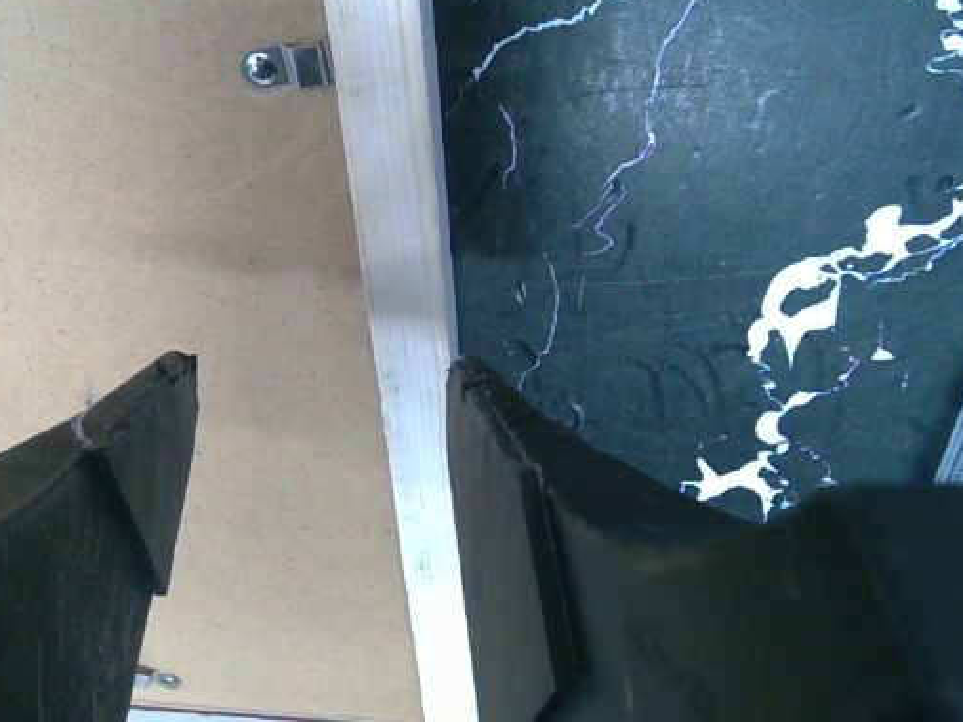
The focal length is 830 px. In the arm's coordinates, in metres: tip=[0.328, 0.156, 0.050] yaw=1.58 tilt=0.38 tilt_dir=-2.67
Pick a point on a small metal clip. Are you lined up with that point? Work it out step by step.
Small metal clip: pixel (277, 65)
Spot straight below the gripper: (341, 294)
Offset right in the image ≈ -0.011 m
Offset up in the image ≈ 0.048 m
Image right, in the arm's axes = (cos(yaw), sin(yaw)) = (cos(1.58), sin(1.58)) = (-0.009, 1.000)
Image up, in the arm's axes = (-sin(yaw), cos(yaw)) = (-1.000, -0.009)
Move = offset right × image right + offset up × image up = -0.011 × (-0.009, 1.000) + 0.048 × (-1.000, -0.009) = (-0.048, -0.011) m
New position = tip + move = (0.328, 0.156) + (-0.048, -0.011) = (0.280, 0.145) m
Distance to move = √((-0.048)² + (-0.011)²) = 0.049 m
Lined up (within 0.02 m)? 0.049 ≥ 0.02, so no
